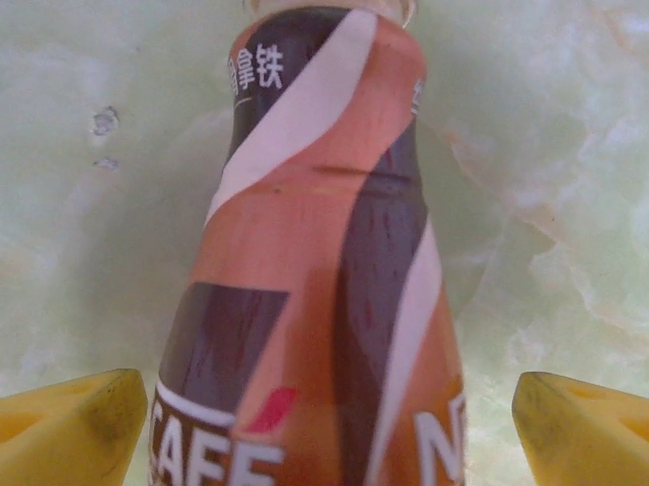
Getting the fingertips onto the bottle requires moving 0.003 m left, 0.026 m up and 0.025 m back.
